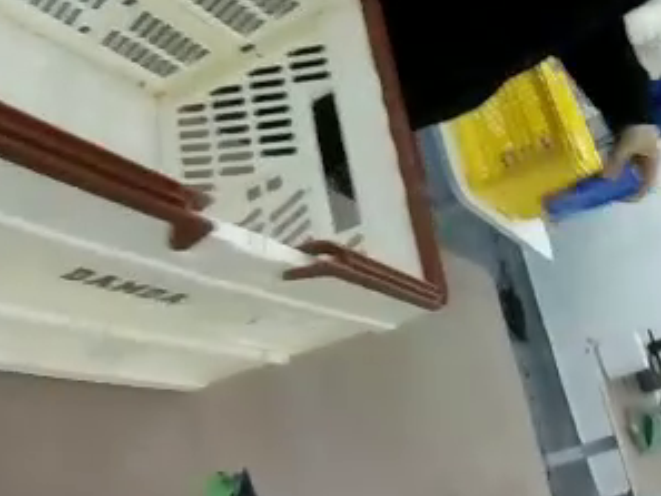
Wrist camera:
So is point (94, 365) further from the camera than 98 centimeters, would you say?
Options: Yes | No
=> No
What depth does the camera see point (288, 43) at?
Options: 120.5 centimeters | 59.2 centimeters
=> 59.2 centimeters
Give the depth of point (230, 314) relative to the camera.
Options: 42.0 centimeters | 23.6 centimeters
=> 42.0 centimeters
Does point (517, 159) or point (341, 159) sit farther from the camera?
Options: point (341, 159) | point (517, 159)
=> point (517, 159)
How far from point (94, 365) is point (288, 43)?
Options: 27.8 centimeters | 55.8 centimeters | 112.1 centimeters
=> 27.8 centimeters
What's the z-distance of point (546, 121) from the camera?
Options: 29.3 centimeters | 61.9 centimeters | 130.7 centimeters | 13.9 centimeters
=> 130.7 centimeters
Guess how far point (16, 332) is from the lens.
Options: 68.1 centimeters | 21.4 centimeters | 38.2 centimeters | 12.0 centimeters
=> 38.2 centimeters
